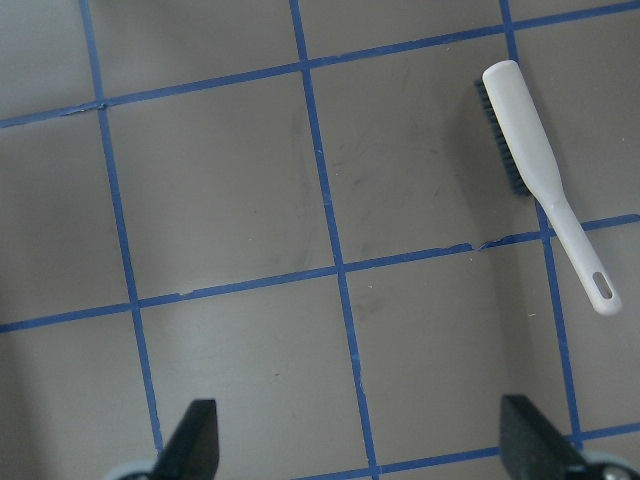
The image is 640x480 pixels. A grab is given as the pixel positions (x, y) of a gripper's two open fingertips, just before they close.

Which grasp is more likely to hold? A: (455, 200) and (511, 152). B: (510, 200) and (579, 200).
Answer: B

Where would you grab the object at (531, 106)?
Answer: [[516, 196], [562, 176]]

